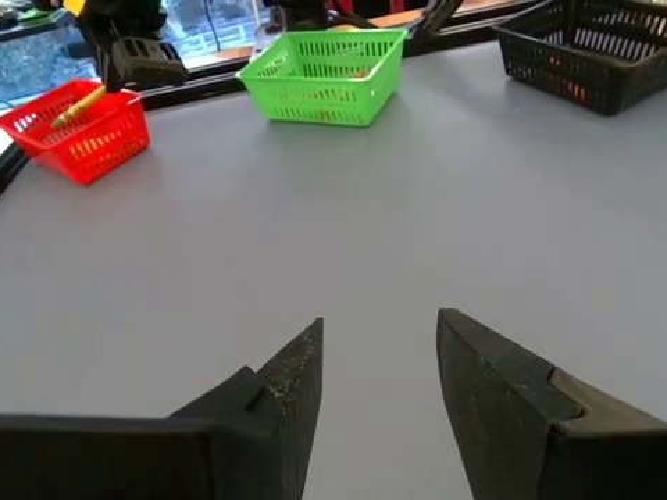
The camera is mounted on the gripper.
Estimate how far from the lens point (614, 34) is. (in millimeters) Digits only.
442
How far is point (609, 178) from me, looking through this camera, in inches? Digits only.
13.2
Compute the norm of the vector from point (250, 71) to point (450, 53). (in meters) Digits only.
0.245
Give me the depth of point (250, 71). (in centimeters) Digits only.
47.6
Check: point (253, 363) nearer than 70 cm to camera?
Yes.
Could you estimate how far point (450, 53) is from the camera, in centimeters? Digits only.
54.6
